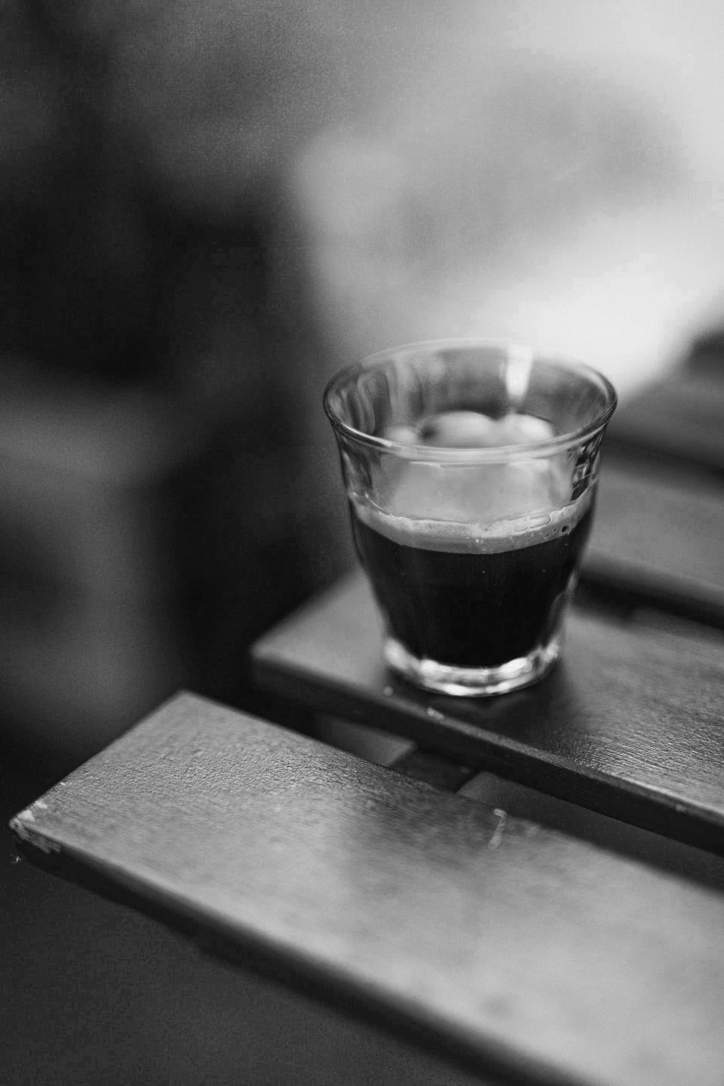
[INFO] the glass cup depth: 36.3 cm
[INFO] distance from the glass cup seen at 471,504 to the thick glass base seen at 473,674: 4.2 cm
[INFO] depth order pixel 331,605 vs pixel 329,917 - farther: pixel 331,605
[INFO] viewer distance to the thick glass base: 38.0 cm
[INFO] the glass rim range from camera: 34.9 cm
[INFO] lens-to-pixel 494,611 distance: 37.1 cm
